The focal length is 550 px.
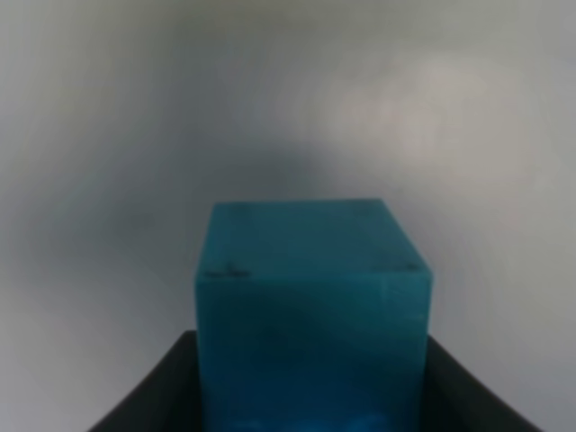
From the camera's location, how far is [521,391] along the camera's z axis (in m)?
0.231

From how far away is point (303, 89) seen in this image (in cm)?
20.6

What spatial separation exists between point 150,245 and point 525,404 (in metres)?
0.170

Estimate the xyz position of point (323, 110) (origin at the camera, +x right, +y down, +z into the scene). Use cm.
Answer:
(1.4, -3.9, 20.8)

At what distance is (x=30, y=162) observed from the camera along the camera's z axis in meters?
0.220

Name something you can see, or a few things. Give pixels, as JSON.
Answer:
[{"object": "sky-blue cube", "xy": [310, 306]}]

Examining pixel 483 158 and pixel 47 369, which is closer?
pixel 483 158

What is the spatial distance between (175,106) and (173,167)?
2.4 centimetres

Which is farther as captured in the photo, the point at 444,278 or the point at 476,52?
the point at 444,278

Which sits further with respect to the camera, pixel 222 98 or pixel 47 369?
pixel 47 369

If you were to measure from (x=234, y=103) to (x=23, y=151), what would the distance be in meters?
0.087

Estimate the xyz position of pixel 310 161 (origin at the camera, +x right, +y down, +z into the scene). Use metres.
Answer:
(0.009, -0.020, 0.213)

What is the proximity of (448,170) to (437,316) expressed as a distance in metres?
0.061

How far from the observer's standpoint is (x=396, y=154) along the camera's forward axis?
209 mm

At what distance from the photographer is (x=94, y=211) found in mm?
224

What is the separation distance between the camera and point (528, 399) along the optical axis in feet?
0.760

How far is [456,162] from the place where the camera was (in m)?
0.209

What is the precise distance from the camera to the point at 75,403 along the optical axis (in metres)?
0.246
